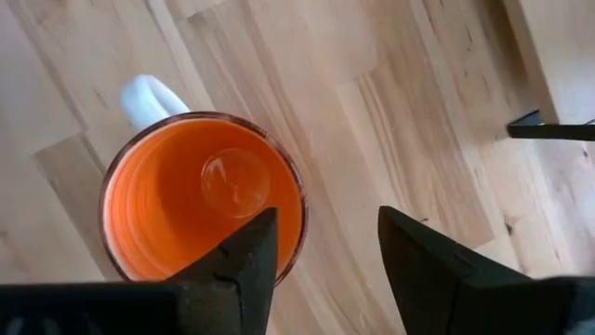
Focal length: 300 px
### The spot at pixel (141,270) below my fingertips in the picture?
yes

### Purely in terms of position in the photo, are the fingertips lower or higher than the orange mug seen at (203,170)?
lower

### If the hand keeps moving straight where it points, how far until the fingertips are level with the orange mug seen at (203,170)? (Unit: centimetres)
around 10.2 cm

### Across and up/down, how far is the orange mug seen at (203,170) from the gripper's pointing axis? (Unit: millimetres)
left by 80 mm, down by 20 mm

